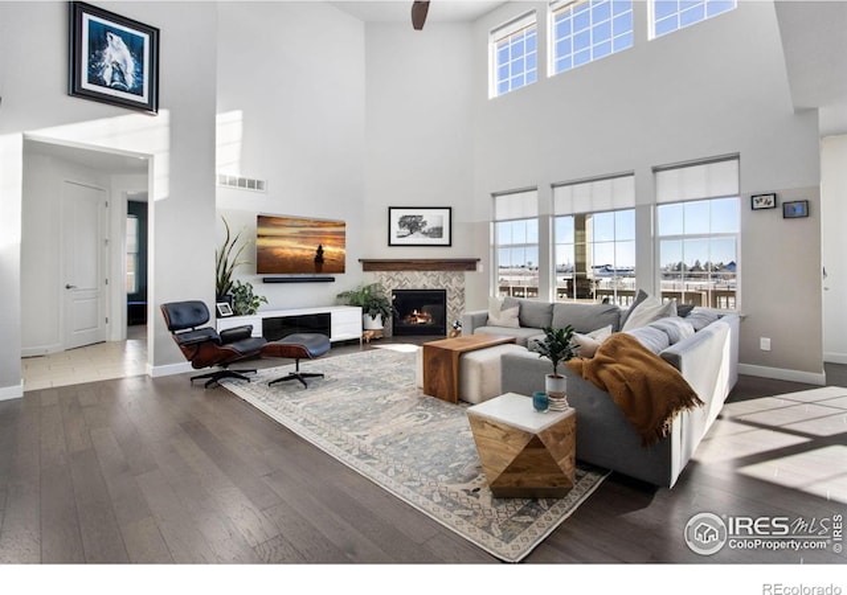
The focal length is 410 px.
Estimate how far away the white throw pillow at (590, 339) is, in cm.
240.4
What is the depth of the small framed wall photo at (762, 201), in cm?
446.5
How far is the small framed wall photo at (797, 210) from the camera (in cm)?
426.6
